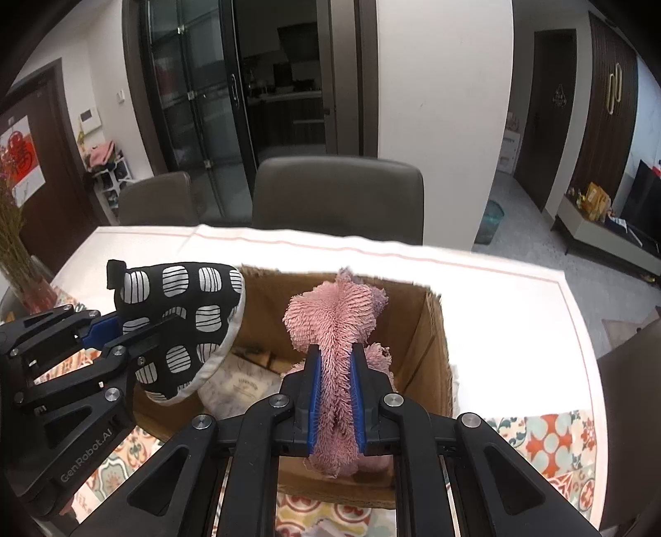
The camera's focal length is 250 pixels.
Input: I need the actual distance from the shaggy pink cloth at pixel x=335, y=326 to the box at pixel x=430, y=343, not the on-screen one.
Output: ~8.5 cm
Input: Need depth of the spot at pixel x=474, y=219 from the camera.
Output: 118.6 cm or so.
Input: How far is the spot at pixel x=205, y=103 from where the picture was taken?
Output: Maybe 108.2 cm.
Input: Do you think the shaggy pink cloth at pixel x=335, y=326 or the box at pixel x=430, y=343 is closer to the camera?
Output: That would be the shaggy pink cloth.
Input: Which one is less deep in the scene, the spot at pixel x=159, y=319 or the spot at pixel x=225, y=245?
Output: Going with the spot at pixel x=159, y=319.
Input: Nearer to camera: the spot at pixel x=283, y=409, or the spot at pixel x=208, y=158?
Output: Looks like the spot at pixel x=283, y=409.
